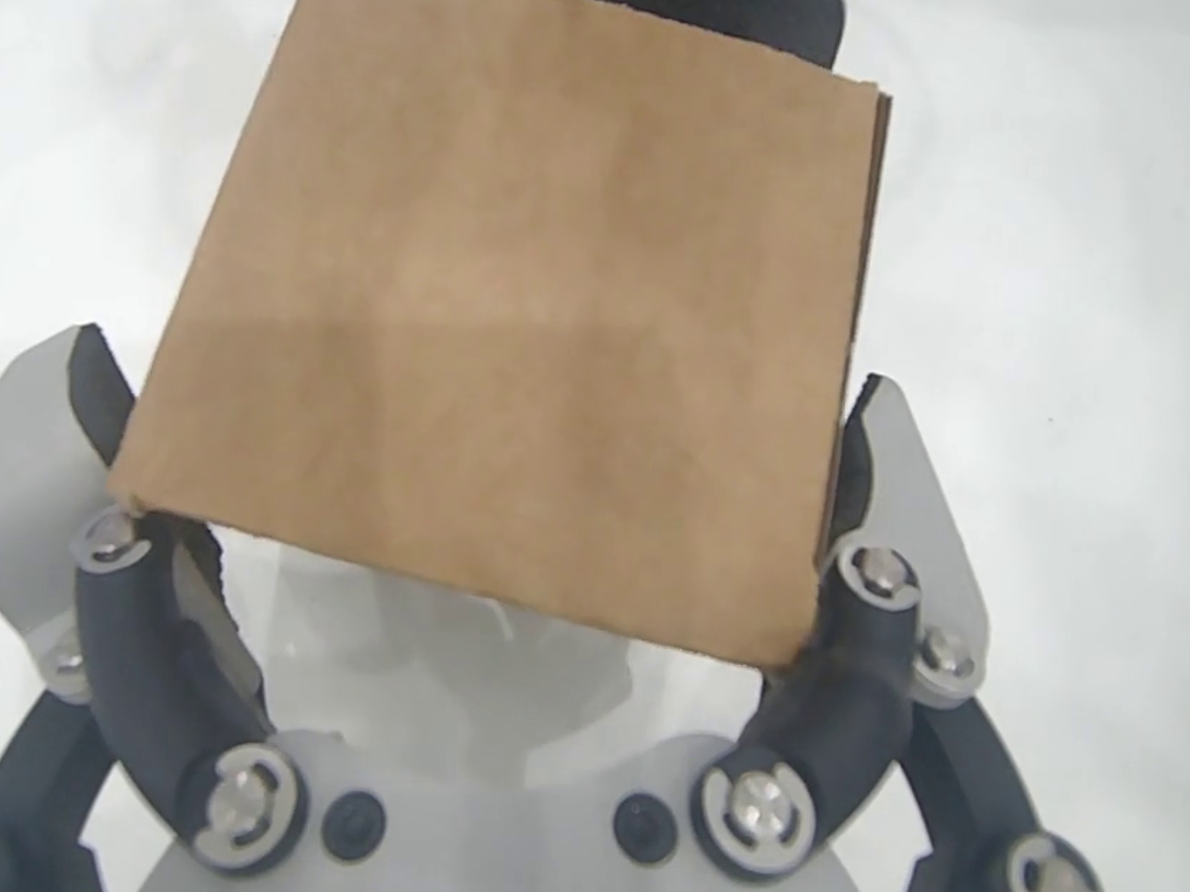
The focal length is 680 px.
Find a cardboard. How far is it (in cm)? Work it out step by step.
Pixel: (513, 318)
Edge pixels: (213, 209), (846, 377)
Span in pixels = sqrt((846 - 213)^2 + (377 - 209)^2) = 655 px
Physical span ≈ 8.1 cm
Distance = focal length * physical span / span in pixels = 680 * 8.1 / 655 = 8.4 cm
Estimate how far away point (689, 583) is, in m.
0.079
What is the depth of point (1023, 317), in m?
0.175
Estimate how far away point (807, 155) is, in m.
0.092
